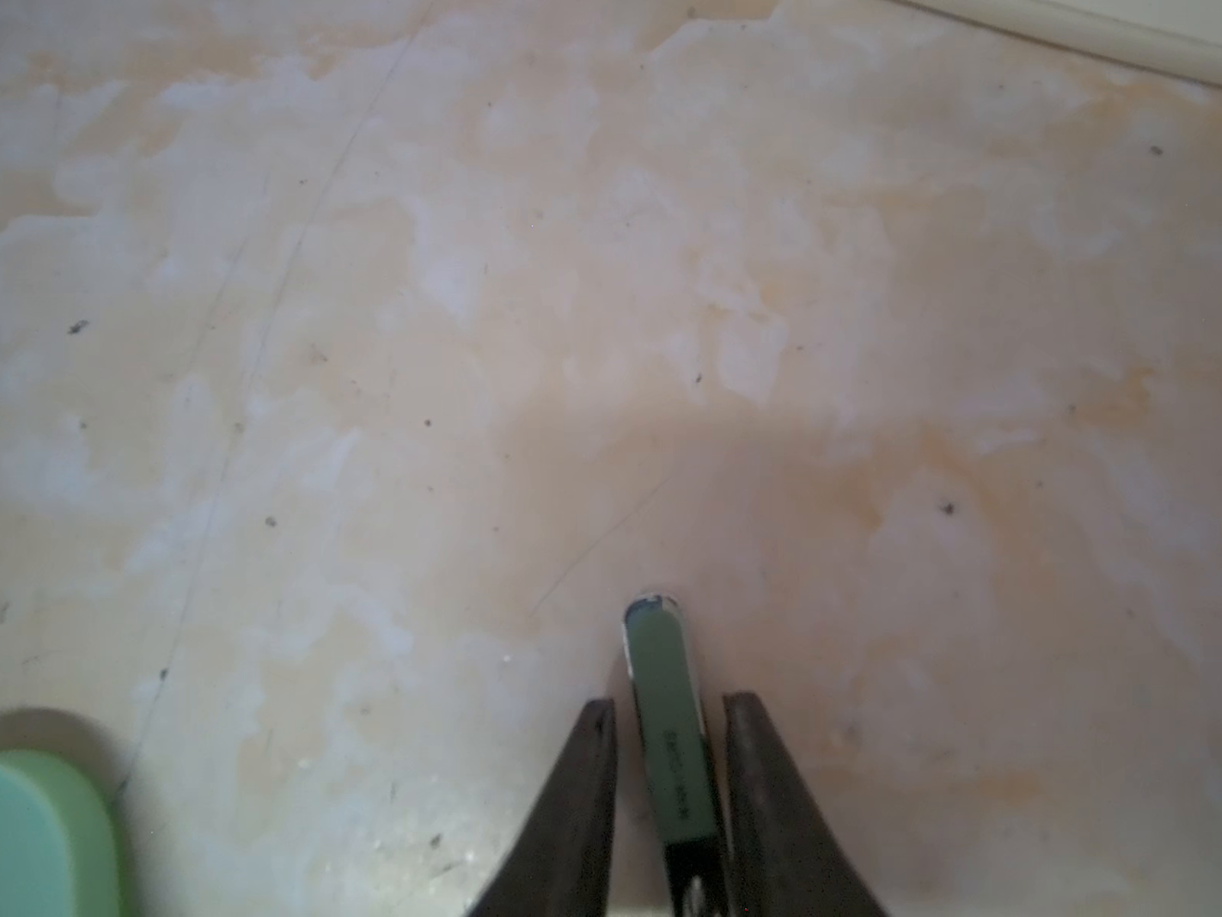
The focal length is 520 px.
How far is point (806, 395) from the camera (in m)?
0.105
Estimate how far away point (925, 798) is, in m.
0.097
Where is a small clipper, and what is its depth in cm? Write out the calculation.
Pixel: (664, 689)
Opposite edges: (644, 764), (709, 751)
Apparent size = sqrt((709 - 644)^2 + (764 - 751)^2) = 66 px
True size: about 1.2 cm
Distance from the camera = focal length * true size / apparent size = 520 * 1.2 / 66 = 9.5 cm
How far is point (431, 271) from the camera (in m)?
0.111
